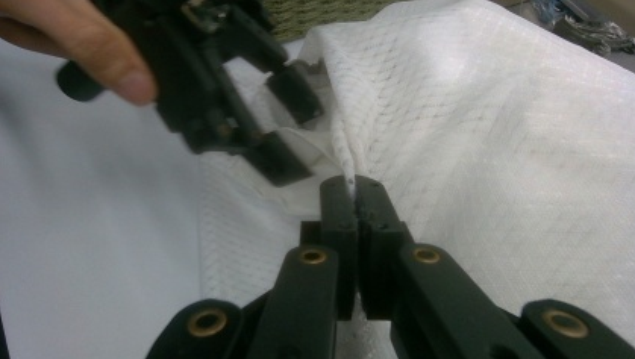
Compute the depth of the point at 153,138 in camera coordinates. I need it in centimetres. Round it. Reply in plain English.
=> Seen from the camera, the point at 153,138 lies at a depth of 25 centimetres.
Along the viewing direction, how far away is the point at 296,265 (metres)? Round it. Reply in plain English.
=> Seen from the camera, the point at 296,265 lies at a depth of 0.07 metres.
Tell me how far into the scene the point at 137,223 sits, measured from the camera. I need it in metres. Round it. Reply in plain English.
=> Along the camera's viewing axis, the point at 137,223 is 0.22 metres out.
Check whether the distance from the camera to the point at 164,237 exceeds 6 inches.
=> Yes.
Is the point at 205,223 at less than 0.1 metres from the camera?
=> No.
